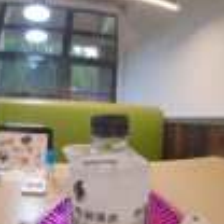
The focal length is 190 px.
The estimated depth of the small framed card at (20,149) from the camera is 632 millimetres.
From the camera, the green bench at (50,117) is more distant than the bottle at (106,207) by 1111 millimetres.
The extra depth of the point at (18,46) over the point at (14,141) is 1791 millimetres.
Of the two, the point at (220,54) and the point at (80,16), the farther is the point at (80,16).
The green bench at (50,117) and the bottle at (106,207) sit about 1183 millimetres from each other.
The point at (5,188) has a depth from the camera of 392 millimetres.
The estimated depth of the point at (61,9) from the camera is 2661 millimetres.
